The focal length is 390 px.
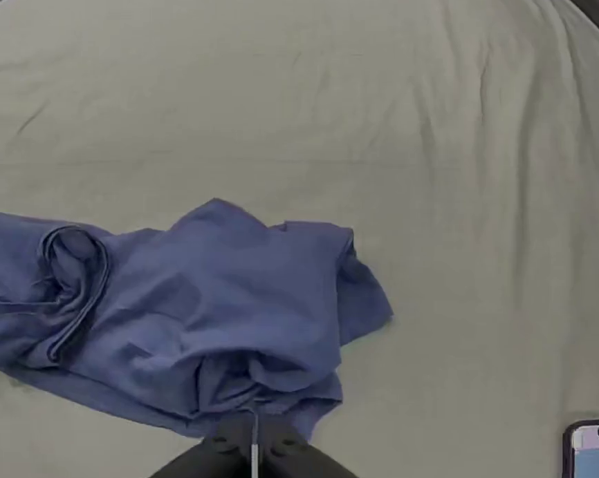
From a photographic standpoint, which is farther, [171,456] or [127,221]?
[127,221]

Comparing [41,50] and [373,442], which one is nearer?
[373,442]

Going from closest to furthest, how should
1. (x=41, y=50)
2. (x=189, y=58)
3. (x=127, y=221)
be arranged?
(x=127, y=221) → (x=189, y=58) → (x=41, y=50)

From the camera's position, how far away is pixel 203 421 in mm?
244

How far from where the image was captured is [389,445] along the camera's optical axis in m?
0.236

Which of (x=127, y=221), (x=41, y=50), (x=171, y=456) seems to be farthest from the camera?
(x=41, y=50)

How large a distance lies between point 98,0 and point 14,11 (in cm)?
47.3

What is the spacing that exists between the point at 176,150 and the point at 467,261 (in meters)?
0.313

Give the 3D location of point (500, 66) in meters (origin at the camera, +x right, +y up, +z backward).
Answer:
(0.301, 0.253, -0.504)

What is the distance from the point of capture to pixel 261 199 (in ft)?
1.190

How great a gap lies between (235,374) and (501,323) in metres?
0.207

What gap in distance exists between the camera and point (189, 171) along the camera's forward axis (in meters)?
0.389

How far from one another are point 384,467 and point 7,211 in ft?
1.512

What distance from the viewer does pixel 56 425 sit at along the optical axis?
0.239 meters

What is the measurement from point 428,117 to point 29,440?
0.508 metres

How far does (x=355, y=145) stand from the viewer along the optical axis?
1.322 feet

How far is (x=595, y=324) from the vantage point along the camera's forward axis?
27.8 centimetres

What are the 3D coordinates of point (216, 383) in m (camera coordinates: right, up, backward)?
(-0.054, -0.096, -0.245)

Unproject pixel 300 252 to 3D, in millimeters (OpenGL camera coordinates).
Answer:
(1, -10, -280)

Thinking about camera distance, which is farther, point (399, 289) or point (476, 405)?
point (399, 289)

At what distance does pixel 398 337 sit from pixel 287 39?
0.471m

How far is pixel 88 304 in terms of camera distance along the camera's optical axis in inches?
10.89

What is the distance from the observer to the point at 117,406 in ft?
0.817
